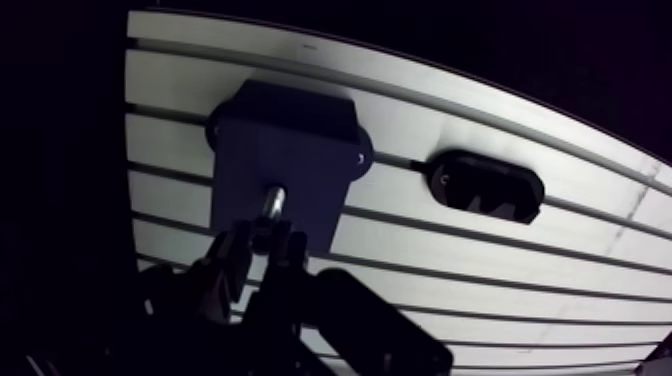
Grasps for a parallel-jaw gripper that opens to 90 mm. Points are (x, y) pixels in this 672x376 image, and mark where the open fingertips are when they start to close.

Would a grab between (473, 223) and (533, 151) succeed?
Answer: Yes

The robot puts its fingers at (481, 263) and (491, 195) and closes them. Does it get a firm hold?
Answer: No

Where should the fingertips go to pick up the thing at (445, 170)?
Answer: [[483, 223], [503, 140]]

